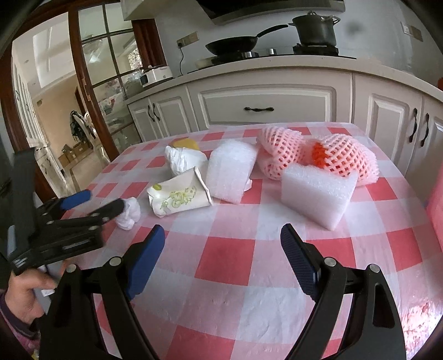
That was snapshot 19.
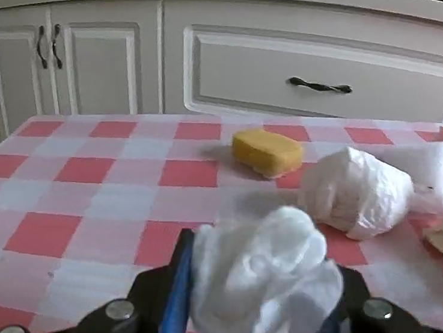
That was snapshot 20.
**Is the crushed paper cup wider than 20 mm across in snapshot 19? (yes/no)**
Yes

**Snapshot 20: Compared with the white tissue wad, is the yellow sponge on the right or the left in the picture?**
Left

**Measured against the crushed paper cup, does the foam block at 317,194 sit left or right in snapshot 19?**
Right

